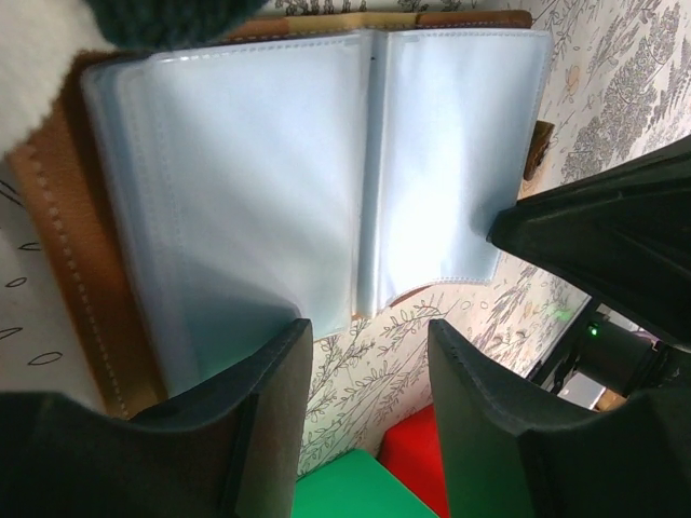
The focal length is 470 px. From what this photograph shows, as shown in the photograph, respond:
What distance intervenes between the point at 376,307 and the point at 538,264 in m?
0.063

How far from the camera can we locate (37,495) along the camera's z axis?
0.034 m

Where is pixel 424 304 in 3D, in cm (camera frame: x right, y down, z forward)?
(3.8, 2.2, 21.8)

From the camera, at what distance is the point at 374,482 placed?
0.212 metres

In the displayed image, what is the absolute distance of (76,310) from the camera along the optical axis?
10.5 centimetres

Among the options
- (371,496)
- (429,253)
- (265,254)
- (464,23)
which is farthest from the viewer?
(371,496)

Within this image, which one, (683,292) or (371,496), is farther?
(371,496)

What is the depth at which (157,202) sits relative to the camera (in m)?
0.101

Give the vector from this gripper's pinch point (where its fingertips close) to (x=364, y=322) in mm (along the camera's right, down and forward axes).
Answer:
(-1, 5, 38)

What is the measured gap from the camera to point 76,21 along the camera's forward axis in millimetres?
83

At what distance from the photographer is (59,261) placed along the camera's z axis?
0.099 m

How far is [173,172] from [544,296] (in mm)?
314

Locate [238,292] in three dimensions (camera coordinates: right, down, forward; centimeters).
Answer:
(-2.8, 0.9, 12.6)

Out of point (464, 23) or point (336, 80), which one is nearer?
point (336, 80)

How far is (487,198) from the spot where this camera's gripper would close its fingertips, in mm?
66

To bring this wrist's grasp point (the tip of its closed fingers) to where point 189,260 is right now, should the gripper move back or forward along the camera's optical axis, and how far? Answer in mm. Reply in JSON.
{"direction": "back", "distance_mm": 37}

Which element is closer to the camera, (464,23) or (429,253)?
(464,23)

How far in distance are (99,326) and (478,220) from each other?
12.9 centimetres

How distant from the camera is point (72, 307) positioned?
105 mm

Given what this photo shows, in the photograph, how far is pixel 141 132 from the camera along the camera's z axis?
0.092 metres

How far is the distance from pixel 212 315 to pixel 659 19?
0.318m

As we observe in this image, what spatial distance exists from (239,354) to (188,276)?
34 mm

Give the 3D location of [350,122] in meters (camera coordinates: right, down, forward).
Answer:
(0.002, -0.037, 0.126)

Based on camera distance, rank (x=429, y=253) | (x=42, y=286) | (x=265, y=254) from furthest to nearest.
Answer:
(x=429, y=253) > (x=265, y=254) > (x=42, y=286)

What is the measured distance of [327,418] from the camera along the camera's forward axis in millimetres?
200

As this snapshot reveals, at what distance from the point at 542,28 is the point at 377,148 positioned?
107 mm

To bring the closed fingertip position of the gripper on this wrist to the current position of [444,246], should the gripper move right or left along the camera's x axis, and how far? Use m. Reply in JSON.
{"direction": "right", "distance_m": 0.030}
